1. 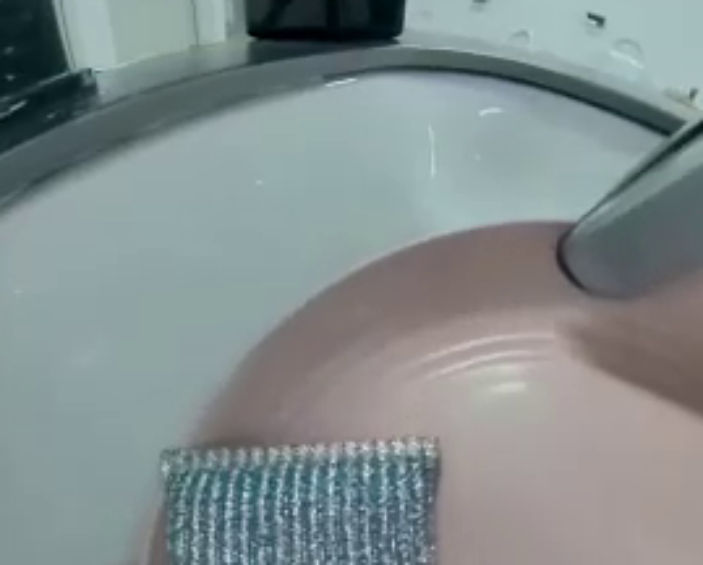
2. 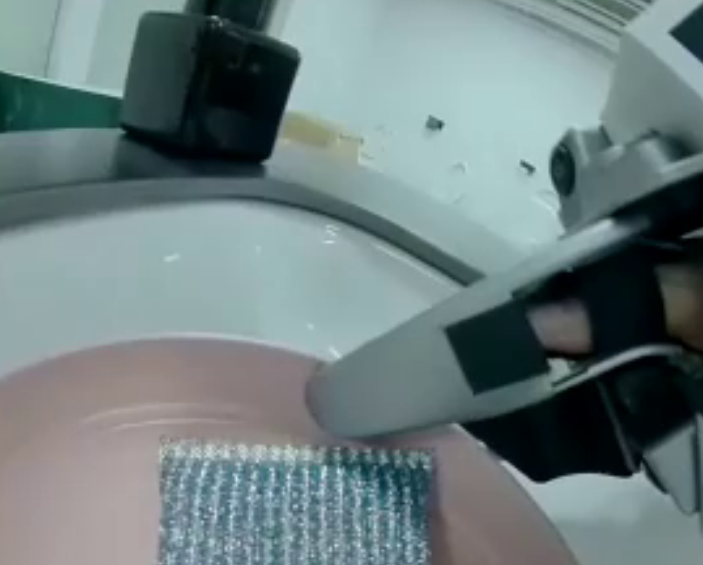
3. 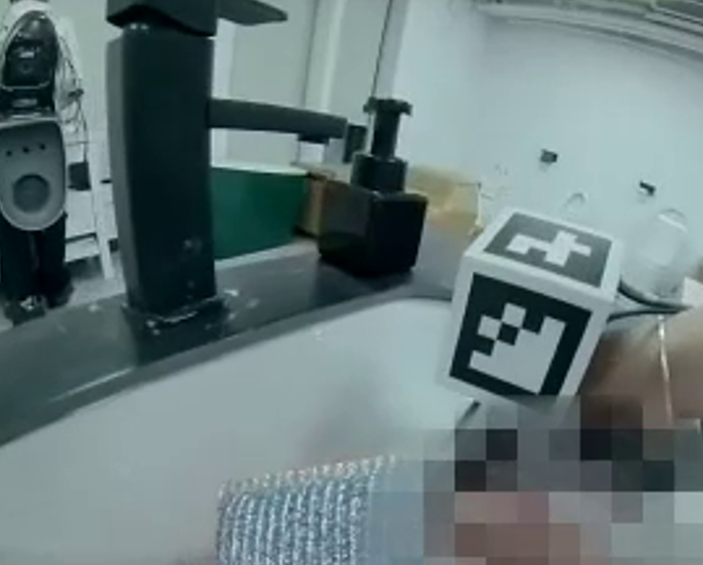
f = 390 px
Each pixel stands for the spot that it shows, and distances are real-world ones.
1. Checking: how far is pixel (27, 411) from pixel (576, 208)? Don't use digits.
Four hundred fifty-one centimetres
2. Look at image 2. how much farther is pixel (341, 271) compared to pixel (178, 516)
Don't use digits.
Twelve centimetres
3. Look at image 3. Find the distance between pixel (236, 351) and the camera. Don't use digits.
Twenty-three centimetres
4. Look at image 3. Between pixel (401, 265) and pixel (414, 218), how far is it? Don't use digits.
Four centimetres
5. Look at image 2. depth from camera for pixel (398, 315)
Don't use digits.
Twenty-two centimetres
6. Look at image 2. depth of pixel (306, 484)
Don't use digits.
Eleven centimetres
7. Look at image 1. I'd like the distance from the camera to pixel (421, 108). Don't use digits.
Twenty centimetres
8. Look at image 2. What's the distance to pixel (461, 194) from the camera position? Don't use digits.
Four hundred eighteen centimetres
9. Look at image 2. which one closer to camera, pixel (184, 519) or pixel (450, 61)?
Pixel (184, 519)
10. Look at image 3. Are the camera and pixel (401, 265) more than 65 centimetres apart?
No
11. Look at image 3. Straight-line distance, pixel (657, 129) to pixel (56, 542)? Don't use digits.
Four hundred sixty-nine centimetres
